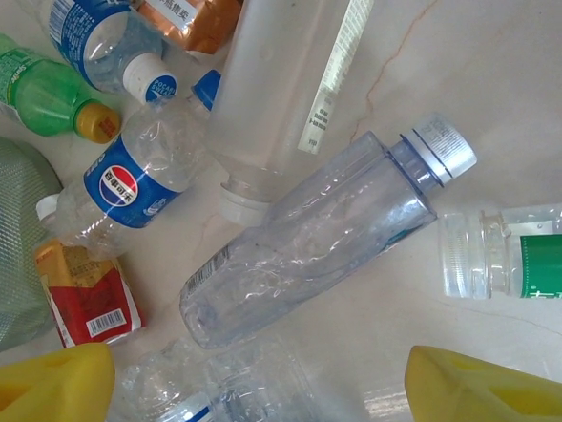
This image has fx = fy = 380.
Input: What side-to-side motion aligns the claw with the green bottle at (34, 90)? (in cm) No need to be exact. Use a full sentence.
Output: Centering the tool tip on the green bottle at (34, 90) calls for a sideways translation of 17 cm to the left.
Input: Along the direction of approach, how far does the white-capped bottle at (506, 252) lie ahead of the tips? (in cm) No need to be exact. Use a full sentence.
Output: For the fingertips to be even with the white-capped bottle at (506, 252), the arm must advance 7 cm.
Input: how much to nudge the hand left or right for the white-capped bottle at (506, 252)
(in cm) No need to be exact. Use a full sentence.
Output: Relative to the jaws, the side-to-side position of the white-capped bottle at (506, 252) is 10 cm to the right.
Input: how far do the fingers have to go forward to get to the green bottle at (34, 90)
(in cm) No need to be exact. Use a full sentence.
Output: Along the gripper's pointing direction, the green bottle at (34, 90) lies ahead of the fingertips by 23 cm.
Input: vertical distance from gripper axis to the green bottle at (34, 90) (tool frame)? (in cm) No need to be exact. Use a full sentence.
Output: For the arm to point straight at the green bottle at (34, 90), its up/down shift in the gripper's own frame is 4 cm up.
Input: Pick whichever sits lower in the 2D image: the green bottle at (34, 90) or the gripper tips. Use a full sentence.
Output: The gripper tips are lower in the 2D image.
